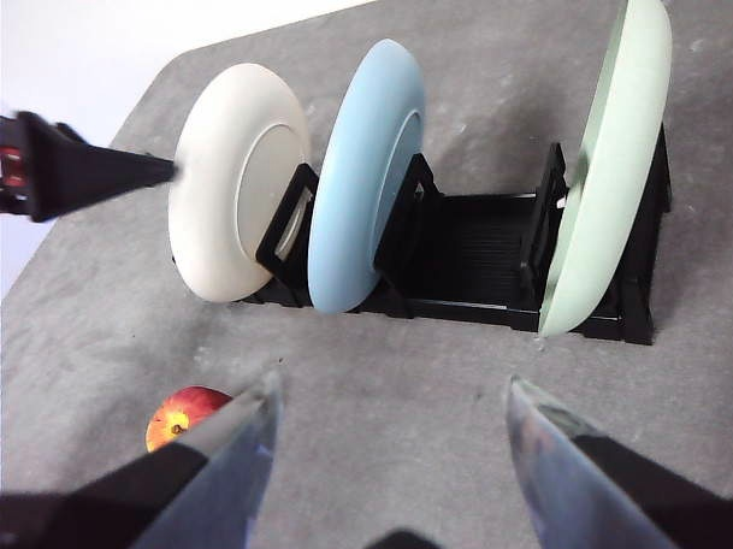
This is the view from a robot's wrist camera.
I need to point straight at the blue plate near (376, 139). How much left/right, how much up/down?
Answer: Shift it 0.4 inches left and 1.5 inches up.
Would the gripper still be short of the blue plate near (376, 139) after advancing 3.6 inches in the direction it points? Reply YES or NO.
Answer: YES
